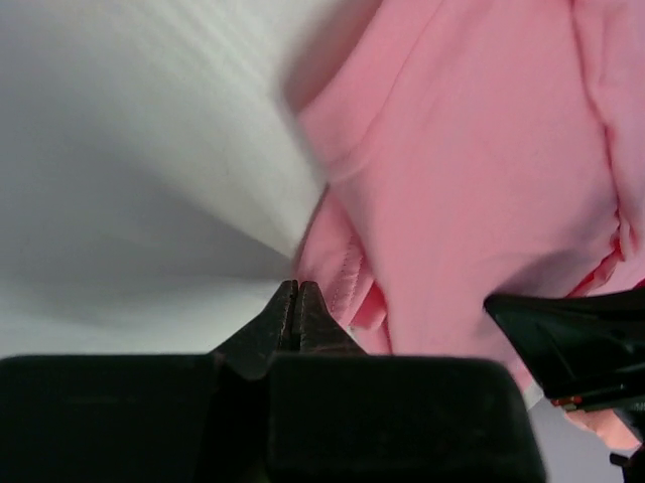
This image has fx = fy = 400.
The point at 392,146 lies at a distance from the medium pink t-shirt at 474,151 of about five centimetres.
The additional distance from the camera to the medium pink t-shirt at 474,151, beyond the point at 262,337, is eight centimetres.
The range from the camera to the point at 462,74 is fourteen centimetres.
